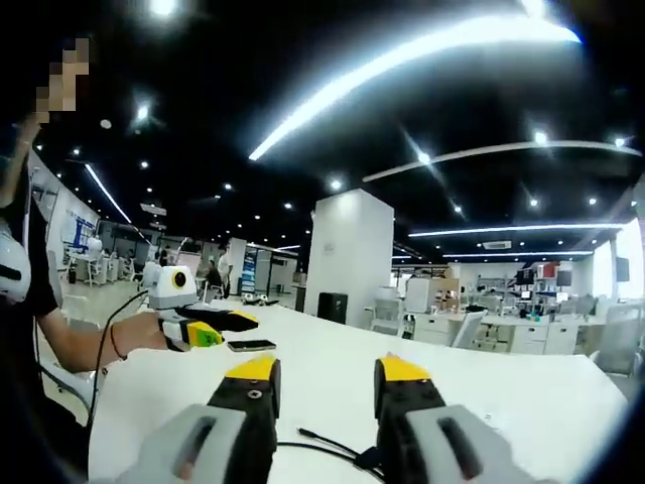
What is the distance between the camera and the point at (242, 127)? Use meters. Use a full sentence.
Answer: The scene depth at the point at (242, 127) is 2.21 m.
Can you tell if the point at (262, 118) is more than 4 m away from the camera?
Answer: No
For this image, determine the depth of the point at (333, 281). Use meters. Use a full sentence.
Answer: The scene depth at the point at (333, 281) is 3.17 m.
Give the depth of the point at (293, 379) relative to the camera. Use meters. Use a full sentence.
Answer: The distance from the camera to the point at (293, 379) is 0.47 m.
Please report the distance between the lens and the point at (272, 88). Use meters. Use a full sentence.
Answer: The estimated depth of the point at (272, 88) from the camera is 1.63 m.
